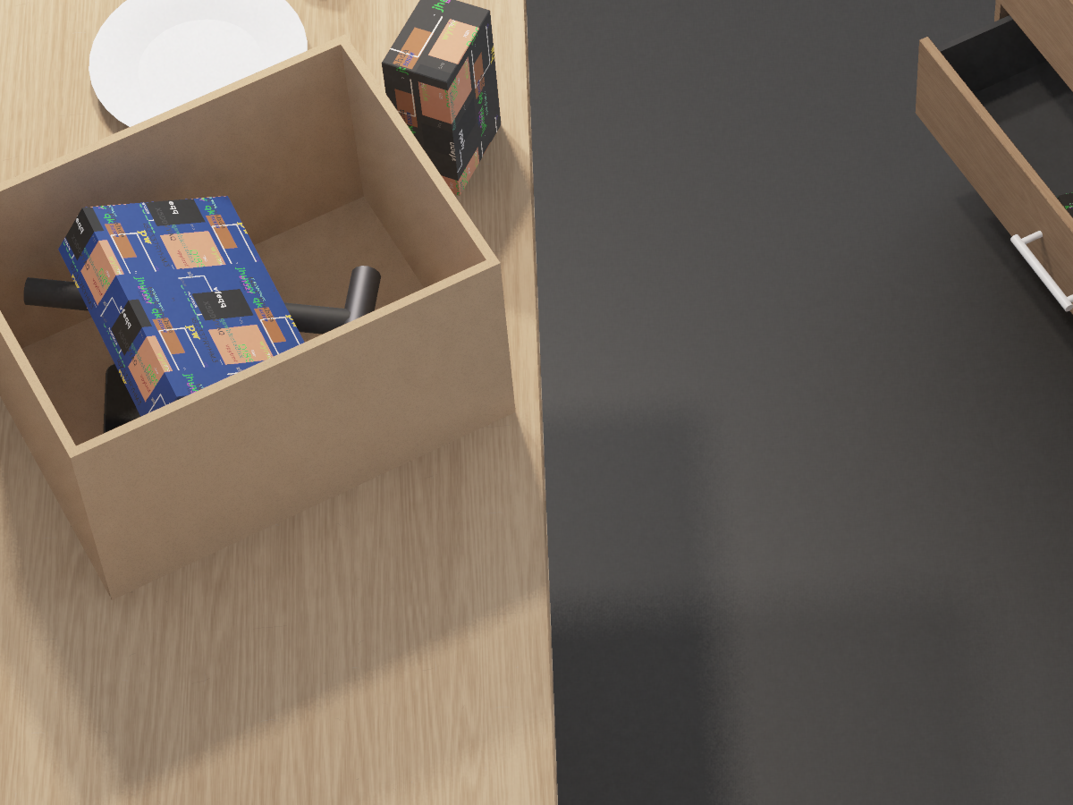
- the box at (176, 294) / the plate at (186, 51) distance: 0.49 m
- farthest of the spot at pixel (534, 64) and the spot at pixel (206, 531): The spot at pixel (534, 64)
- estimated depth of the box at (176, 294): 2.95 m
